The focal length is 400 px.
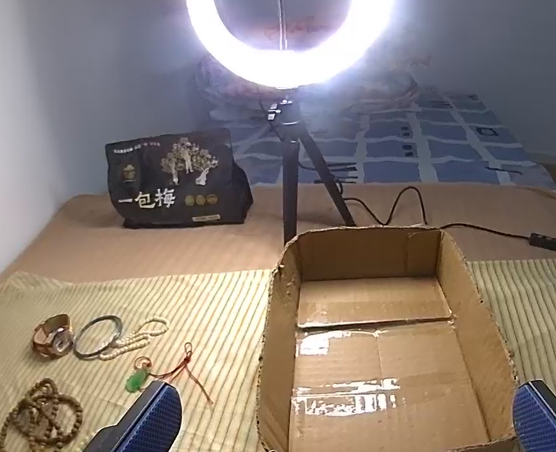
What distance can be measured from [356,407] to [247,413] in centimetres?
9.2

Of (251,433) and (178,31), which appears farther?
(178,31)

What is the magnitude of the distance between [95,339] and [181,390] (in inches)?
5.97

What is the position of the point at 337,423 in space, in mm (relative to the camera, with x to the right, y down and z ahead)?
(43, 153, 277)

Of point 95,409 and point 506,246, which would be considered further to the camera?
point 506,246

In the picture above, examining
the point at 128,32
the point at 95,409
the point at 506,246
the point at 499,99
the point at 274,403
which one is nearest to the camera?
the point at 274,403

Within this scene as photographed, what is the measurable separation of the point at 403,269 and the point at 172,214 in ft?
1.24

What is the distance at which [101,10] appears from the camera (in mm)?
824

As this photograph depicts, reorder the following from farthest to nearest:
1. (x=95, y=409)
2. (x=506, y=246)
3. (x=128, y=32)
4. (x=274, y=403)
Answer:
(x=128, y=32) > (x=506, y=246) > (x=95, y=409) > (x=274, y=403)

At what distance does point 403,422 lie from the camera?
263mm

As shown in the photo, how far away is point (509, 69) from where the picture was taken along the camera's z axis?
4.581 feet

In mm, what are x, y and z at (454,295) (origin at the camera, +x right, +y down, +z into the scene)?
(172, 66, 353)

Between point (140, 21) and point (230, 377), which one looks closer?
point (230, 377)

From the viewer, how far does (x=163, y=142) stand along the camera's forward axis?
58.9 cm

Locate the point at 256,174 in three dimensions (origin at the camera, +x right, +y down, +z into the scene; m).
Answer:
(-0.046, -0.105, 0.813)

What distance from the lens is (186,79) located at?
1263mm

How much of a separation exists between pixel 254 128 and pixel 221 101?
8.32 inches

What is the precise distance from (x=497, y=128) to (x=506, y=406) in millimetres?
1012

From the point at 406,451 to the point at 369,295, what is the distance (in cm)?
18.8

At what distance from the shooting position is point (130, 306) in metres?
0.46

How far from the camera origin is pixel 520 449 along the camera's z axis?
218 mm

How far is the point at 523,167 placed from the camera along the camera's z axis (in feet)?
2.36

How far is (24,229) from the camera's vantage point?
0.68 metres
